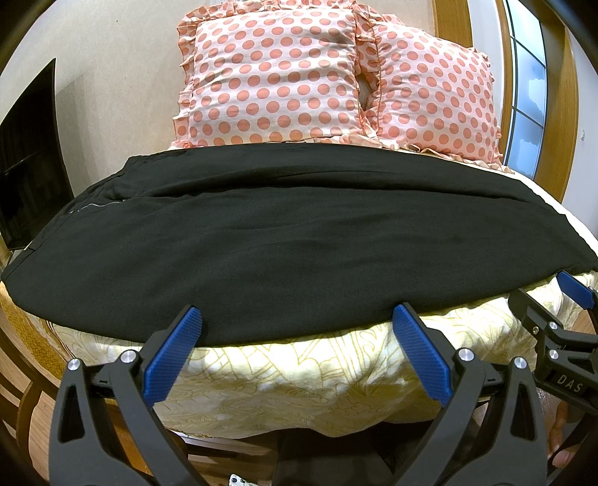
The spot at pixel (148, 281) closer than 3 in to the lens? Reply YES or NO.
NO
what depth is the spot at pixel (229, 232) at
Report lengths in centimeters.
16
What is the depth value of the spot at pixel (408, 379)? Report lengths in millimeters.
91
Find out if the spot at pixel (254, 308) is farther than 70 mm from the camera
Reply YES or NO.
YES
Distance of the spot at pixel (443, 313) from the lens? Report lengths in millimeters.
107
